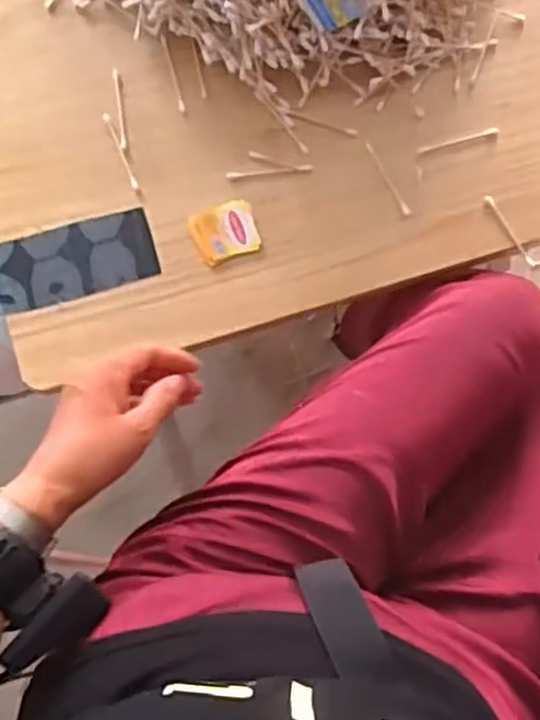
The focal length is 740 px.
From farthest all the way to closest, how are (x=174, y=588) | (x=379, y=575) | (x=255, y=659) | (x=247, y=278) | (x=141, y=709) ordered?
1. (x=247, y=278)
2. (x=379, y=575)
3. (x=174, y=588)
4. (x=255, y=659)
5. (x=141, y=709)

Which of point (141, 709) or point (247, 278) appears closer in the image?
point (141, 709)

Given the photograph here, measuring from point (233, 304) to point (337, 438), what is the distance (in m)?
0.155

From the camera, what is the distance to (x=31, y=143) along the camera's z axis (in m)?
0.666

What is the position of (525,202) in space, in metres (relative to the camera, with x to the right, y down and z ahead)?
(0.228, -0.139, 0.650)

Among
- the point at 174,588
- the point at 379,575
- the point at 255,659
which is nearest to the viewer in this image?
the point at 255,659

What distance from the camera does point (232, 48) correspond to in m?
0.646

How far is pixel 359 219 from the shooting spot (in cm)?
64.3

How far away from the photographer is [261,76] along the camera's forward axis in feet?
2.130

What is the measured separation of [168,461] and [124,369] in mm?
618

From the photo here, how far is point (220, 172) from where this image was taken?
656 millimetres

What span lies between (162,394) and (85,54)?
33.3cm

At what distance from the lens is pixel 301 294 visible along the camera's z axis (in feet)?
2.073

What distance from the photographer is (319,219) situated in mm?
646

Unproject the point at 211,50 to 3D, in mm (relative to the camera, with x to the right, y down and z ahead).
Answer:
(-47, -257, 646)

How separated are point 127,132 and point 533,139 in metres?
0.360

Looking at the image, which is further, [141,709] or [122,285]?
[122,285]

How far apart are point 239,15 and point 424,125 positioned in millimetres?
179

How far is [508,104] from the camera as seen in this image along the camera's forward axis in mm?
669

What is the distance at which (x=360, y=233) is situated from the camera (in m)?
0.640

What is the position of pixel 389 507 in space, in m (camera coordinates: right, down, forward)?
(0.090, 0.110, 0.537)

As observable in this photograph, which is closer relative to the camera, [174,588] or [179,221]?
[174,588]

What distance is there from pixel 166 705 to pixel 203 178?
0.471 meters
